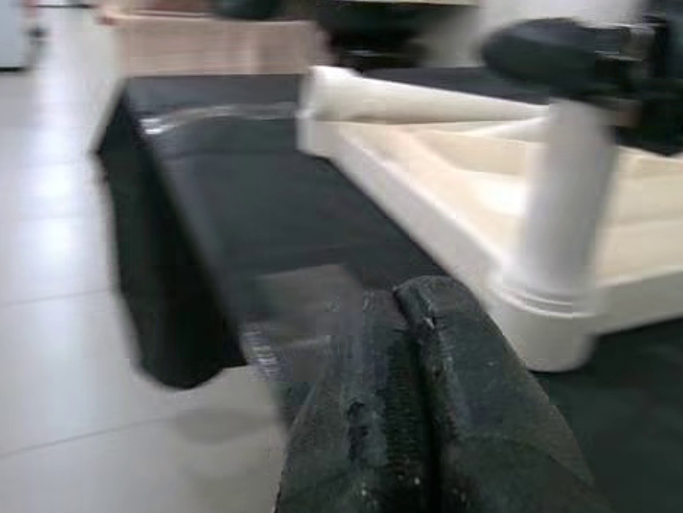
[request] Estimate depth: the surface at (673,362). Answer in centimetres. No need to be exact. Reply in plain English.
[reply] From where the picture was taken, the surface at (673,362) is about 30 cm away.
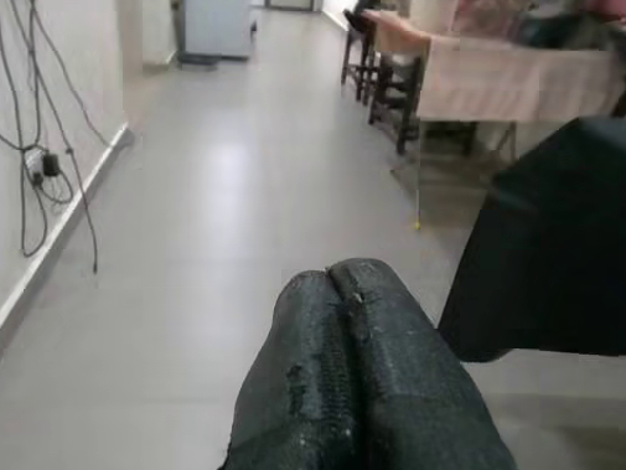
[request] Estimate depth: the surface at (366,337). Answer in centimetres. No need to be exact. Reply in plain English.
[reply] From where the picture was taken, the surface at (366,337) is about 7 cm away.
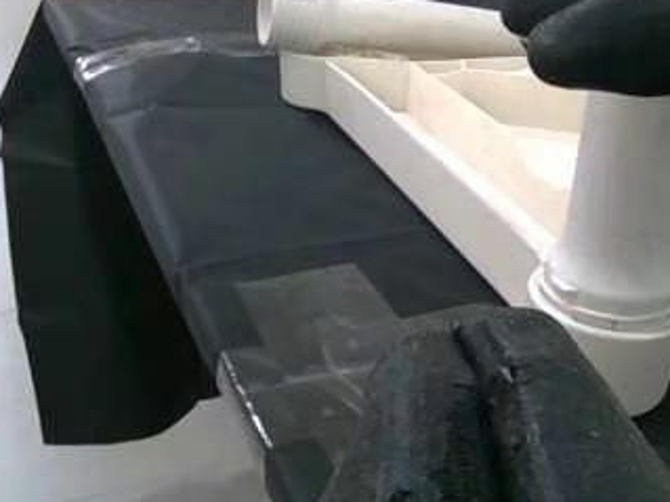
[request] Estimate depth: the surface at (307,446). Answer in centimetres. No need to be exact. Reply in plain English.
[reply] From where the picture was taken, the surface at (307,446) is about 27 cm away.
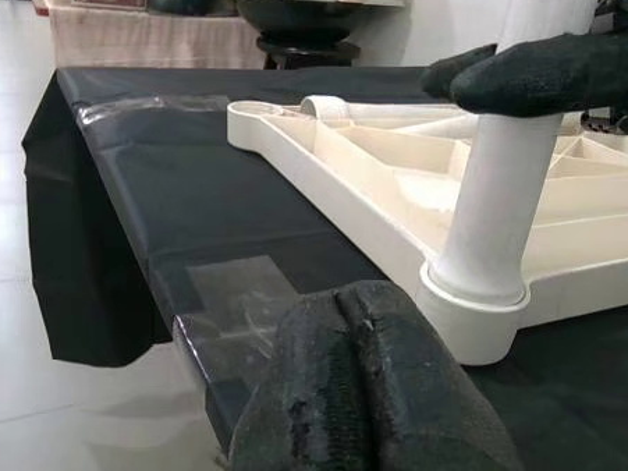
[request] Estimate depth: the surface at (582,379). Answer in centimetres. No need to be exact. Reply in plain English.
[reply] From where the picture was taken, the surface at (582,379) is about 29 cm away.
